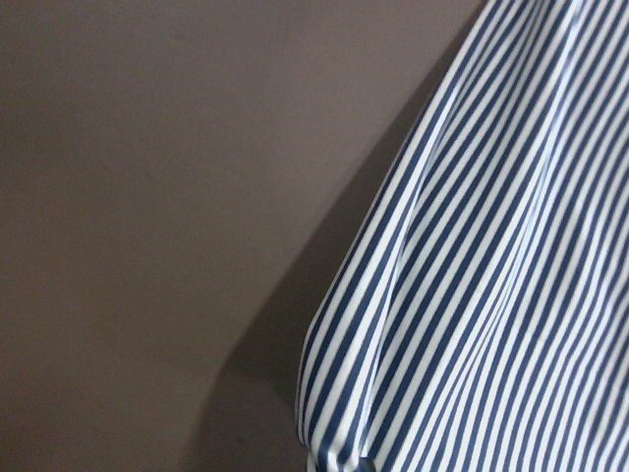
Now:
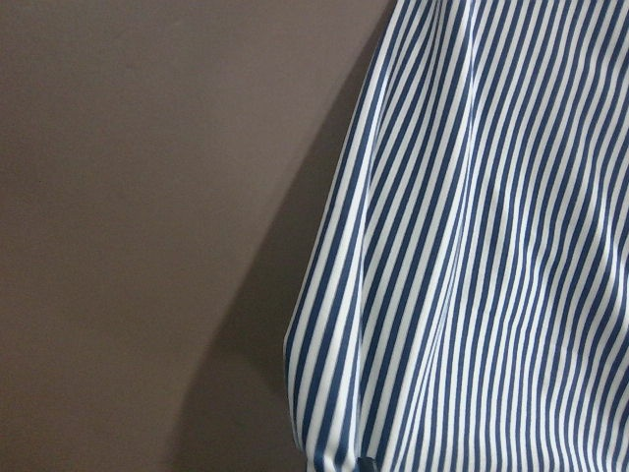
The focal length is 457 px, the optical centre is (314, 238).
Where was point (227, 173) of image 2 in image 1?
[271, 174]
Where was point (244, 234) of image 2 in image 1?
[281, 241]
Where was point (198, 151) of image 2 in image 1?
[243, 147]
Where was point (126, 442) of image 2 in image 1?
[127, 447]
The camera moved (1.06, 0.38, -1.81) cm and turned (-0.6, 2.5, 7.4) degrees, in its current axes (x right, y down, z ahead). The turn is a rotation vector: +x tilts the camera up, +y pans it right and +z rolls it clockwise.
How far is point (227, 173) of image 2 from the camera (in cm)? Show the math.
Match in image 1: (271, 174)
Lens distortion: small
Without the rotation = (271, 174) rotated by (0.6, -2.5, -7.4) degrees = (242, 176)
Parallax in x = 242 - 227 = 15 px
Pixels from centre = 242 - 314 = -72 px
Depth = (focal length × move right - pixels from centre × move ahead) / parallax = (457 × 1.06 - (-72) × (-1.81)) / 15 = (484.42 - 130.32) / 15 = 354.1 / 15 = 23.6 cm
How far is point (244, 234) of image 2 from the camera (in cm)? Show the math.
Match in image 1: (281, 241)
Lens distortion: small
Without the rotation = (281, 241) rotated by (0.6, -2.5, -7.4) degrees = (261, 242)
Parallax in x = 261 - 244 = 17 px
Pixels from centre = 261 - 314 = -53 px
Depth = (focal length × move right - pixels from centre × move ahead) / parallax = (457 × 1.06 - (-53) × (-1.81)) / 17 = (484.42 - 95.93) / 17 = 388.49 / 17 = 22.9 cm
